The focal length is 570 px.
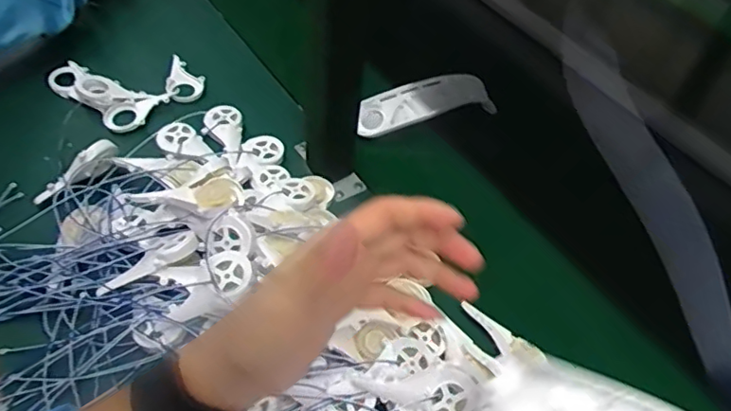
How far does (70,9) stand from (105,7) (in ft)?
0.35

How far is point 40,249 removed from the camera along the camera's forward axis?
1.734ft

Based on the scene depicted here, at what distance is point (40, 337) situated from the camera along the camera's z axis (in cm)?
49.7

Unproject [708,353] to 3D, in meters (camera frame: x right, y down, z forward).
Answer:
(0.158, 0.068, 0.264)

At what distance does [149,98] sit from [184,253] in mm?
268

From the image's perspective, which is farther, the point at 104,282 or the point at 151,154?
the point at 151,154

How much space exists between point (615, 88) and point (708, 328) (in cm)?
14.7

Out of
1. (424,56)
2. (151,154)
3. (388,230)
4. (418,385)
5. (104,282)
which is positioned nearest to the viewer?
(388,230)

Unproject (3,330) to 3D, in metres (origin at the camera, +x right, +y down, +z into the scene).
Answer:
(-0.316, 0.109, 0.498)

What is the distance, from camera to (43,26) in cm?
69.4

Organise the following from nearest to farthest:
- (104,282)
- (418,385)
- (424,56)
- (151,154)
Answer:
(418,385)
(104,282)
(151,154)
(424,56)

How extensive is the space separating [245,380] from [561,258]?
2.395 feet

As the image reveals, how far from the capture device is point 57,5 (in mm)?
716

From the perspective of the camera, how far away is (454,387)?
0.44 meters

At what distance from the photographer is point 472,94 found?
0.75 m

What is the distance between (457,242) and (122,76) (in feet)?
2.16

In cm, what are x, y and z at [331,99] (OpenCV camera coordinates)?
(-3.6, -11.4, 61.5)

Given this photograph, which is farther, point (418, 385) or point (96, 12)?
point (96, 12)

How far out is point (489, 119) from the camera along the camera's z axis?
0.83m

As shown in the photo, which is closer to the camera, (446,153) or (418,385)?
(418,385)

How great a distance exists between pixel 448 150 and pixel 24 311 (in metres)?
0.58

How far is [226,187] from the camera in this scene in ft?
1.83

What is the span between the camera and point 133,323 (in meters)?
0.49
